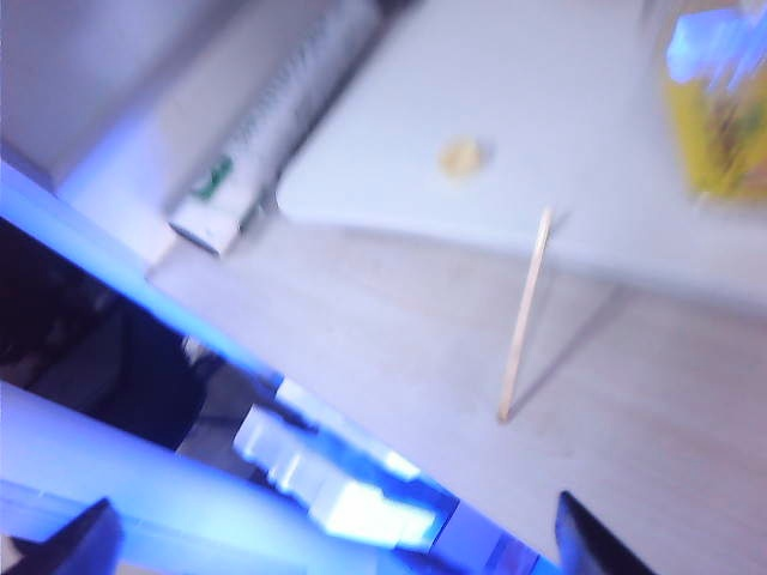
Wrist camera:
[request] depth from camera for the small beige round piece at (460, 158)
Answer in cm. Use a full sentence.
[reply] The range from the camera to the small beige round piece at (460, 158) is 40.8 cm.
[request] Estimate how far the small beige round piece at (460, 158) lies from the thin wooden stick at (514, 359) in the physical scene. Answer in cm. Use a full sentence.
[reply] The real-world distance between the thin wooden stick at (514, 359) and the small beige round piece at (460, 158) is approximately 15.4 cm.
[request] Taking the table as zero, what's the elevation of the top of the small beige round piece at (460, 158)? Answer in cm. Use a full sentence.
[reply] The top of the small beige round piece at (460, 158) is 6.7 cm above the table.
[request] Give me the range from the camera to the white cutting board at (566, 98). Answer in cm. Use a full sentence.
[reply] From the viewpoint of this photo, the white cutting board at (566, 98) is 39.8 cm away.
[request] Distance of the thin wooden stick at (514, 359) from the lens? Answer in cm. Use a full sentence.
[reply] The range from the camera to the thin wooden stick at (514, 359) is 36.6 cm.
